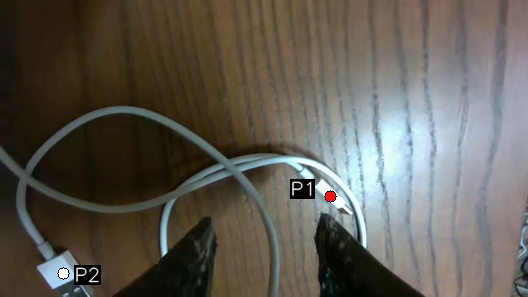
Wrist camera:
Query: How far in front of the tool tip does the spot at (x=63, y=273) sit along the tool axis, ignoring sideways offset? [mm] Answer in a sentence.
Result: The approach-axis offset between the TCP and the spot at (x=63, y=273) is 18mm.
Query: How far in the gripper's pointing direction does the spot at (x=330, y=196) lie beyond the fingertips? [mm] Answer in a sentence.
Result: Ignoring sideways offset, the spot at (x=330, y=196) is ahead of the fingertips along the gripper's pointing direction by 35mm.
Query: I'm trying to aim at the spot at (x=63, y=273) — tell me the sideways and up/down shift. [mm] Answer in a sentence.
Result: Pointing the fingers straight at the spot at (x=63, y=273) calls for a shift of 95mm left and 36mm down.
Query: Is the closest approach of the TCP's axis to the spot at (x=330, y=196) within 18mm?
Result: No.
